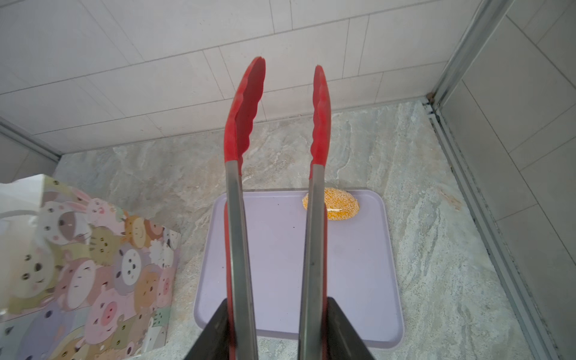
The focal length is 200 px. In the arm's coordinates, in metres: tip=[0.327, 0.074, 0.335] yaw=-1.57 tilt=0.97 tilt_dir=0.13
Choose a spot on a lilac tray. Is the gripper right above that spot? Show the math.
Lilac tray: at (363, 286)
Going straight down, the gripper lands at: (308, 310)
Gap right in the picture ≈ 0.104 m
Gap up in the picture ≈ 0.035 m
Picture right, in the arm's axes = (cos(yaw), sin(yaw)) = (cos(-1.57), sin(-1.57)) = (0.001, -1.000)
Picture up, in the arm's axes = (-sin(yaw), cos(yaw)) = (1.000, 0.001)
Move = gap right × picture right + gap up × picture up = 0.104 × (0.001, -1.000) + 0.035 × (1.000, 0.001) = (0.035, -0.104) m
Target = tip + move = (0.327, 0.074) + (0.035, -0.104) = (0.362, -0.030) m
Length of the move = √(0.035² + (-0.104)²) = 0.110 m
Lined up (within 0.02 m)? 0.110 ≥ 0.02, so no
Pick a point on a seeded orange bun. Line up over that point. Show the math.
Seeded orange bun: at (343, 206)
Going straight down, the gripper lands at: (308, 310)
Gap right in the picture ≈ 0.082 m
Gap up in the picture ≈ 0.164 m
Picture right, in the arm's axes = (cos(yaw), sin(yaw)) = (cos(-1.57), sin(-1.57)) = (0.001, -1.000)
Picture up, in the arm's axes = (-sin(yaw), cos(yaw)) = (1.000, 0.001)
Move = gap right × picture right + gap up × picture up = 0.082 × (0.001, -1.000) + 0.164 × (1.000, 0.001) = (0.164, -0.082) m
Target = tip + move = (0.327, 0.074) + (0.164, -0.082) = (0.491, -0.008) m
Length of the move = √(0.164² + (-0.082)²) = 0.183 m
Lined up already (within 0.02 m)? 0.183 ≥ 0.02, so no
